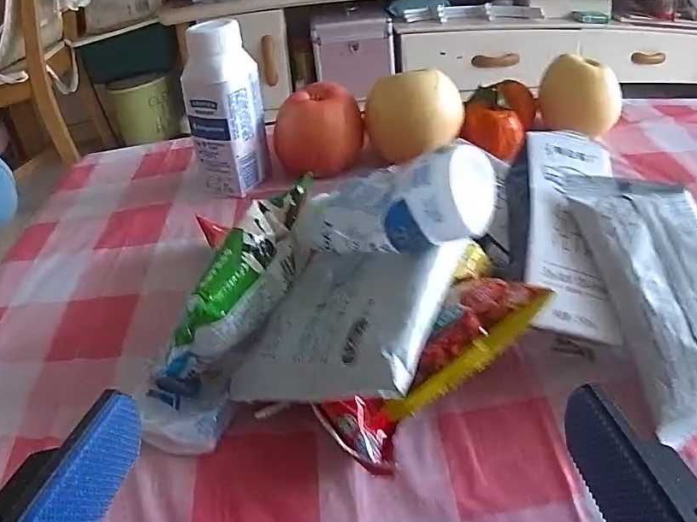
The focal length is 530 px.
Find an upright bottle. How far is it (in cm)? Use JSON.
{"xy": [224, 108], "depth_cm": 37.0}
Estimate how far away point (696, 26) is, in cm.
137.8
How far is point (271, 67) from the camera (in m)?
1.39
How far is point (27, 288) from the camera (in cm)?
33.9
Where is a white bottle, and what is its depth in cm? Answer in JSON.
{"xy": [406, 211], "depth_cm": 20.5}
